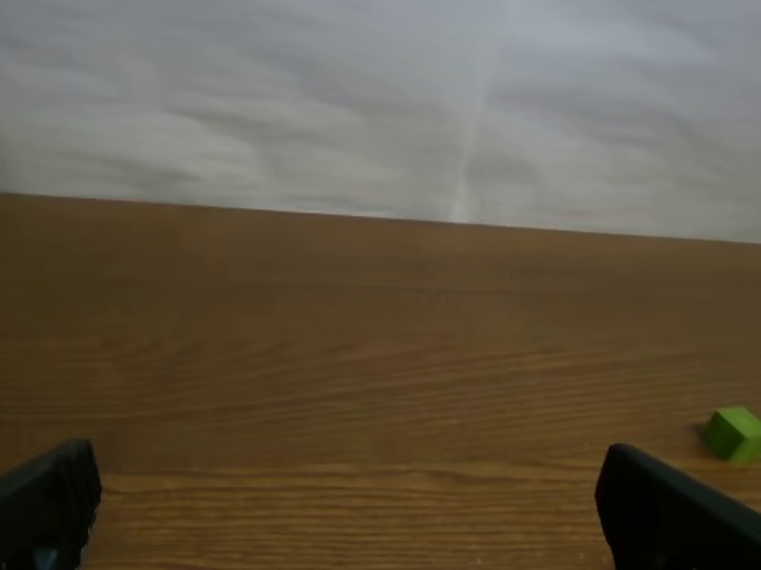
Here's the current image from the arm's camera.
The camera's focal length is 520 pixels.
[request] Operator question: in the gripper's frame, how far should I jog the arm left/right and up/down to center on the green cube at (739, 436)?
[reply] Right 26.6 cm, down 17.6 cm
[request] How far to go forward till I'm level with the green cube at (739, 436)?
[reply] 20.6 cm
